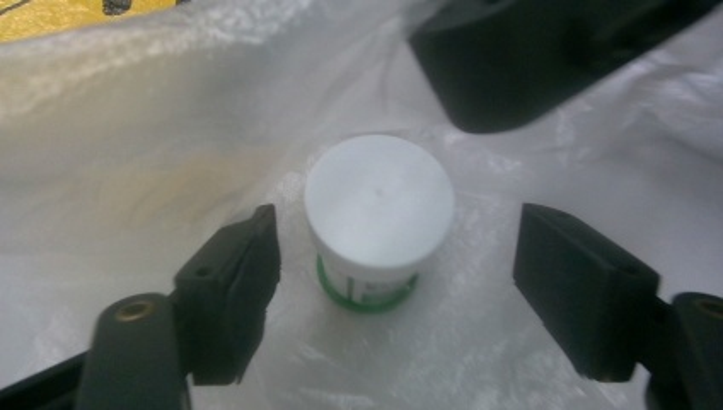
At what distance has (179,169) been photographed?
0.498 feet

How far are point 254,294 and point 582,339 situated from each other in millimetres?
64

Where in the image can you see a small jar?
[381,200]

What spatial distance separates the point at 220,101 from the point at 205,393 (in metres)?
0.114

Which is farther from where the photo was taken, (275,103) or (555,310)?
(275,103)

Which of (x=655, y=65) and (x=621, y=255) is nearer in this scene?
(x=621, y=255)

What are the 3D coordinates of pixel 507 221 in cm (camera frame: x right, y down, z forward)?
(6.1, 0.7, 15.4)

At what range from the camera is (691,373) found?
0.051 meters

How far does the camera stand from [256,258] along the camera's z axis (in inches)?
3.19

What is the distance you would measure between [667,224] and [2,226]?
260 mm

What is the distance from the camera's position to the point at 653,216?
158mm

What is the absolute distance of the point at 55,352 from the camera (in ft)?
0.384

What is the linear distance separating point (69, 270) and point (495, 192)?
166 mm

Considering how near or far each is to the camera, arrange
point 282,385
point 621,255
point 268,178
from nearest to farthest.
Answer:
point 621,255 → point 282,385 → point 268,178

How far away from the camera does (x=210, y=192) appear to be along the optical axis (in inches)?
5.84

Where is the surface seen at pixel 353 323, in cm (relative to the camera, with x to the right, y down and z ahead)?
(-0.3, 4.2, 13.1)

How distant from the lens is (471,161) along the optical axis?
0.542 feet

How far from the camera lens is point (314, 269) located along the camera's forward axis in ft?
0.456
